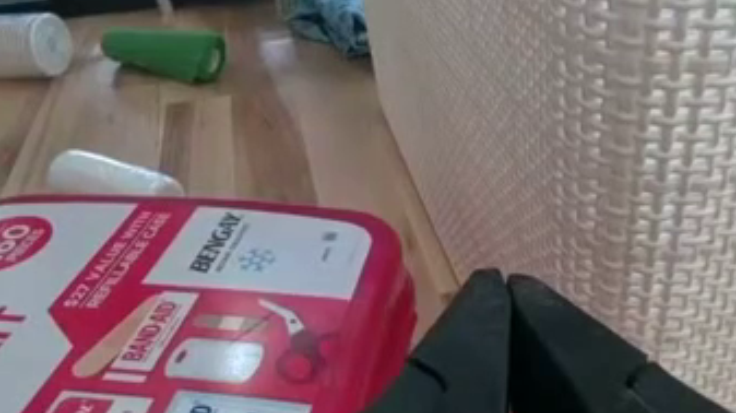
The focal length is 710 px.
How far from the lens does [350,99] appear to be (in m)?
0.493

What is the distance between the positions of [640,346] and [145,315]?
0.436 ft

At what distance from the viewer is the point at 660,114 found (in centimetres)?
13.4

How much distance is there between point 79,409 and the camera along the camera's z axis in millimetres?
176

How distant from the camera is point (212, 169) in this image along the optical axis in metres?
0.430

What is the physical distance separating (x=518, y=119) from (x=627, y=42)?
5.7 centimetres

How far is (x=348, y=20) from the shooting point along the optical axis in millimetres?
537

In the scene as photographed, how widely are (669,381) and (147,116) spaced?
1.539ft

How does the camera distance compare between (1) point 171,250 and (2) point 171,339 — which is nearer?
(2) point 171,339

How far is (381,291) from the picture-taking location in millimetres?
204

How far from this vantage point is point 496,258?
24.1 cm

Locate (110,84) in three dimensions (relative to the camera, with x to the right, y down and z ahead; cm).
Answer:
(-19.0, -9.2, 54.5)

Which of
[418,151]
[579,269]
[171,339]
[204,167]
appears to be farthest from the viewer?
[204,167]

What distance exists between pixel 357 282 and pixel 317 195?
7.73 inches

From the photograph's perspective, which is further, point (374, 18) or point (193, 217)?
point (374, 18)

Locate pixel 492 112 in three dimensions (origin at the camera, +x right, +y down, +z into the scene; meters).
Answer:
(0.037, -0.028, 0.204)

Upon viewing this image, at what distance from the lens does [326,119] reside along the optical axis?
47.1 centimetres

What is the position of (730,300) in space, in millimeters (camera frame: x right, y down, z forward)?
(90, 23, 167)

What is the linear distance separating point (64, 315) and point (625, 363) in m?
0.175

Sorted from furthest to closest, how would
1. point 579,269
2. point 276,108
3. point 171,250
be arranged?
point 276,108 > point 171,250 > point 579,269

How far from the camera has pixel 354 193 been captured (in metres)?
0.397

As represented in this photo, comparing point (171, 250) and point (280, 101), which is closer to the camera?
point (171, 250)
